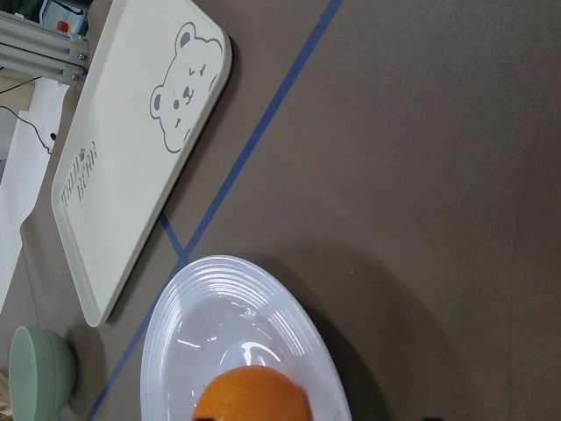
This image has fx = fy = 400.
Prompt: Say the depth of the spot at pixel column 36, row 69.
Response: 21.5 inches.

Prompt: At what distance from the camera does the spot at pixel column 280, row 71 appear?
Response: 11.8 inches.

Prompt: Please estimate how far the spot at pixel column 36, row 69 lies from the spot at pixel column 229, row 40.
Response: 14.2 inches.

Prompt: Is the gap between the camera and the spot at pixel column 218, row 154 smaller than 7 inches? (Y/N)
Response: N.

